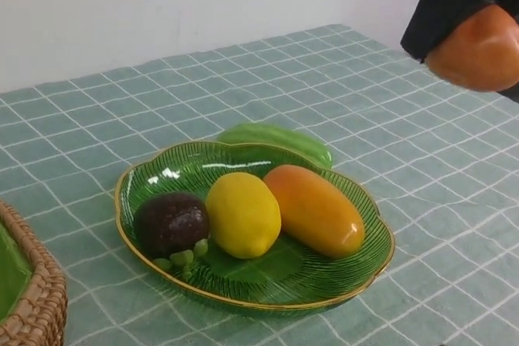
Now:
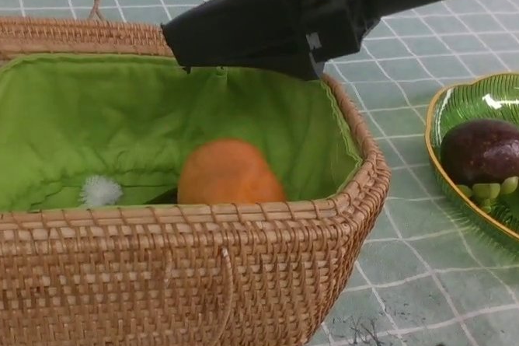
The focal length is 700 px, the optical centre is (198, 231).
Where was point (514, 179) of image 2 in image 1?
[203, 242]
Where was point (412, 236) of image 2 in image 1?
[126, 320]
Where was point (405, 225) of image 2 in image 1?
[117, 311]
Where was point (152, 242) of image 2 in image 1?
out of view
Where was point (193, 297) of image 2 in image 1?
out of view
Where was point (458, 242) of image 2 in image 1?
[170, 313]
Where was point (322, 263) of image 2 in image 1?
out of view
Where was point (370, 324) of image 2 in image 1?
out of view
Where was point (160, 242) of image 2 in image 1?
out of view
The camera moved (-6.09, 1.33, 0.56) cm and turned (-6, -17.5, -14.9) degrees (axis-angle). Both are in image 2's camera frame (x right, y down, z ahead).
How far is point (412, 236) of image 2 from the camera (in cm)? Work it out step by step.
Match in image 1: (126, 320)
Lens distortion: small
With the camera's turn undone = (126, 320) rotated by (6, 17.5, 14.9) degrees = (328, 254)
Shift in x = 328 − 412 = -84 px
Pixels from centre = 328 − 198 = 130 px
Depth = (focal length × move right − pixels from centre × move ahead) ÷ shift = (700 × (-6.09) − 130 × 0.56) ÷ (-84) = (-4263 − 72.8) ÷ (-84) = -4335.8 ÷ (-84) = 51.6 cm
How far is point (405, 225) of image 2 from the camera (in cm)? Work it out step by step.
Match in image 1: (117, 311)
Lens distortion: small
With the camera's turn undone = (117, 311) rotated by (6, 17.5, 14.9) degrees = (322, 242)
Shift in x = 322 − 405 = -83 px
Pixels from centre = 322 − 198 = 124 px
Depth = (focal length × move right − pixels from centre × move ahead) ÷ shift = (700 × (-6.09) − 124 × 0.56) ÷ (-83) = (-4263 − 69.44) ÷ (-83) = -4332.44 ÷ (-83) = 52.2 cm
